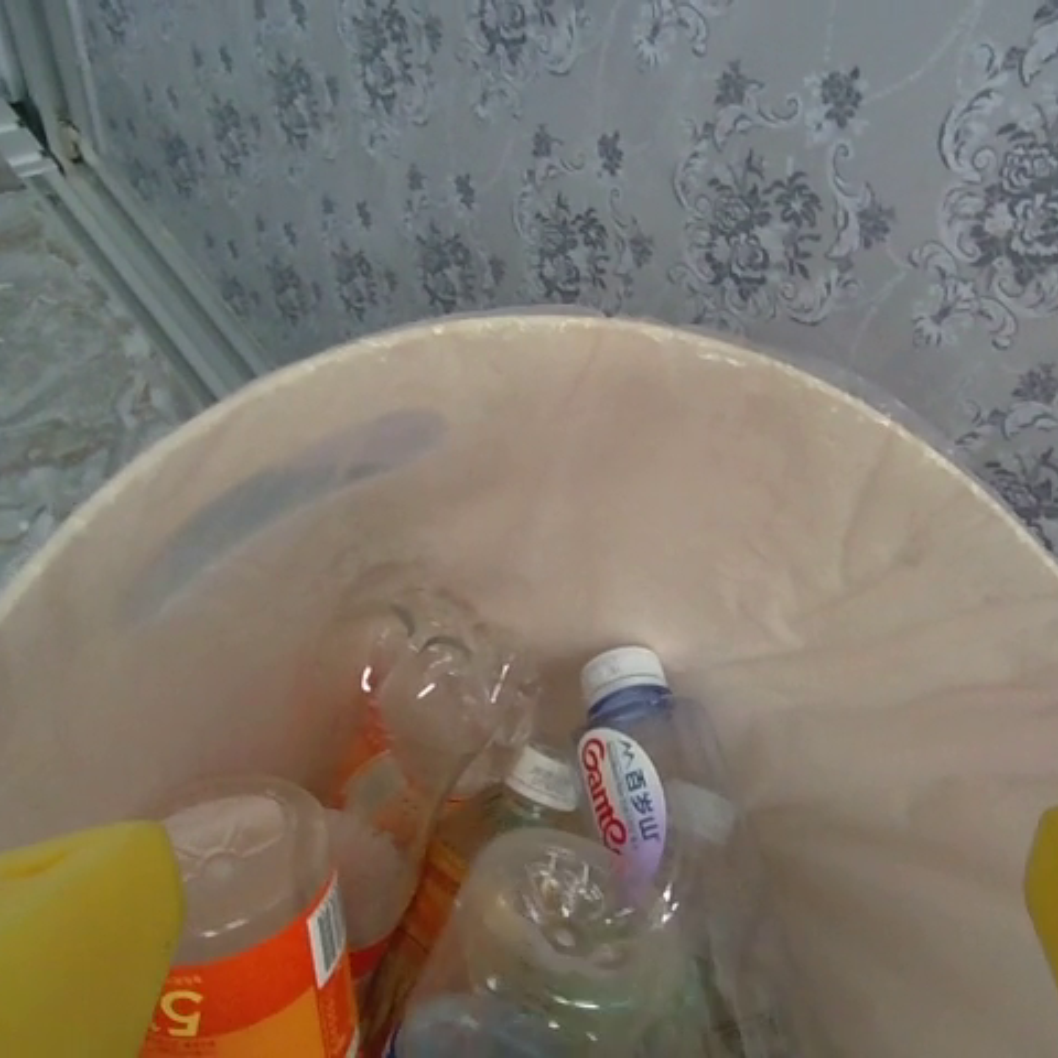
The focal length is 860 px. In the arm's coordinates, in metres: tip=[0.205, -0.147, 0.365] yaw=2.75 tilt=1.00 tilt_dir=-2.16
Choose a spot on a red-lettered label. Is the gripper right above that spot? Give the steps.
Red-lettered label: pixel (627, 783)
Going straight down, the gripper lands at: (391, 982)
Error right in the picture ≈ 0.068 m
Error up in the picture ≈ 0.058 m
Picture right, in the arm's axes = (cos(yaw), sin(yaw)) = (cos(2.75), sin(2.75)) = (-0.924, 0.382)
Picture up, in the arm's axes = (-sin(yaw), cos(yaw)) = (-0.382, -0.924)
Move = error right × picture right + error up × picture up = 0.068 × (-0.924, 0.382) + 0.058 × (-0.382, -0.924) = (-0.085, -0.028) m
Target = tip + move = (0.205, -0.147) + (-0.085, -0.028) = (0.120, -0.175) m
Distance to move = √((-0.085)² + (-0.028)²) = 0.089 m
Lined up (within 0.02 m)? 0.089 ≥ 0.02, so no
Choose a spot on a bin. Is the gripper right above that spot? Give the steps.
Bin: pixel (770, 508)
Going straight down, the gripper lands at: (391, 982)
Error right in the picture ≈ 0.084 m
Error up in the picture ≈ 0.118 m
Picture right, in the arm's axes = (cos(yaw), sin(yaw)) = (cos(2.75), sin(2.75)) = (-0.924, 0.382)
Picture up, in the arm's axes = (-sin(yaw), cos(yaw)) = (-0.382, -0.924)
Move = error right × picture right + error up × picture up = 0.084 × (-0.924, 0.382) + 0.118 × (-0.382, -0.924) = (-0.123, -0.077) m
Target = tip + move = (0.205, -0.147) + (-0.123, -0.077) = (0.082, -0.224) m
Distance to move = √((-0.123)² + (-0.077)²) = 0.145 m
Lined up (within 0.02 m)? 0.145 ≥ 0.02, so no
